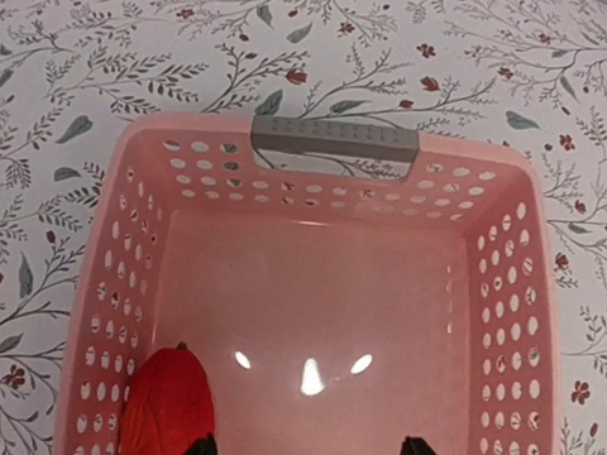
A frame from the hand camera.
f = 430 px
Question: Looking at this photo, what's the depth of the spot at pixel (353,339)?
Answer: 24 centimetres

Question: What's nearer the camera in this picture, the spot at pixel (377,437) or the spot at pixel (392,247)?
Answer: The spot at pixel (377,437)

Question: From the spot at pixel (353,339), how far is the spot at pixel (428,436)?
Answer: 7 centimetres

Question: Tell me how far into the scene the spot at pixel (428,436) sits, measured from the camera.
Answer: 22 centimetres

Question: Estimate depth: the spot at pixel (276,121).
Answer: 20 centimetres

